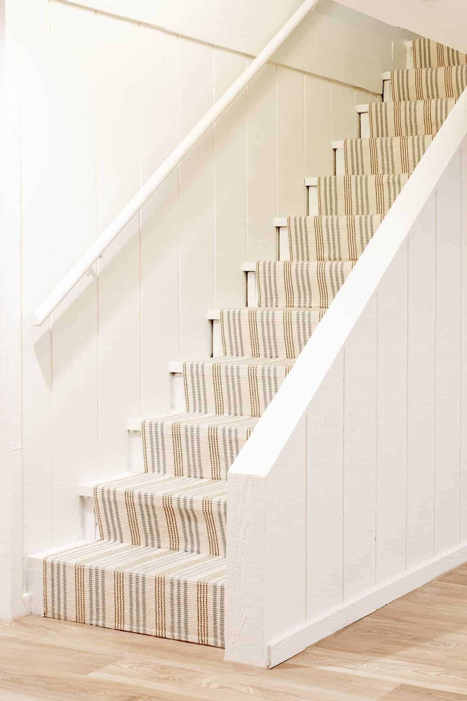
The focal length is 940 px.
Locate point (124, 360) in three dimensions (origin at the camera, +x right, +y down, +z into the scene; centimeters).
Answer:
(-38, 3, 323)

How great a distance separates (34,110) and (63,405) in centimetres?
92

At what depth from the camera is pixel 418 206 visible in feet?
10.0

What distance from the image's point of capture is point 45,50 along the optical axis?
2.91 meters

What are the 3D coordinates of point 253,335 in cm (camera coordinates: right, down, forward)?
(8, -6, 362)

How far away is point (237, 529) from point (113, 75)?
168 cm

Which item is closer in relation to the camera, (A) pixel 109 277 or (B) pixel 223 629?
(B) pixel 223 629

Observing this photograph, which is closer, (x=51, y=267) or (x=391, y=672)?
(x=391, y=672)

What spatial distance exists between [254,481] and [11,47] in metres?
1.49

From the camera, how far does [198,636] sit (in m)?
2.53

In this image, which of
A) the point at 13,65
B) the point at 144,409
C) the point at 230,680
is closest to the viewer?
the point at 230,680

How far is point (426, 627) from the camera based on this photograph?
2.62 metres

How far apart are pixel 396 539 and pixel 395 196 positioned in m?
1.65

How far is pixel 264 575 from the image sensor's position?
2.29 metres

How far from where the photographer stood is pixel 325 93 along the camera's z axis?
4270 millimetres

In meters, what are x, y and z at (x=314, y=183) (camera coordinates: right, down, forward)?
(0.36, -0.74, 4.16)

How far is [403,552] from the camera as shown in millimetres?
3006

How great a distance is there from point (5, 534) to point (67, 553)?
0.66ft

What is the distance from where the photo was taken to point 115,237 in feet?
10.1

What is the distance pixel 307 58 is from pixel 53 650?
279cm

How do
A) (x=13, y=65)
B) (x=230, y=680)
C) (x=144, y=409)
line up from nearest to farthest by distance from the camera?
(x=230, y=680)
(x=13, y=65)
(x=144, y=409)

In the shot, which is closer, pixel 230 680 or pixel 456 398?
pixel 230 680

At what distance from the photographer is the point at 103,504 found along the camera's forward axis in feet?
9.75
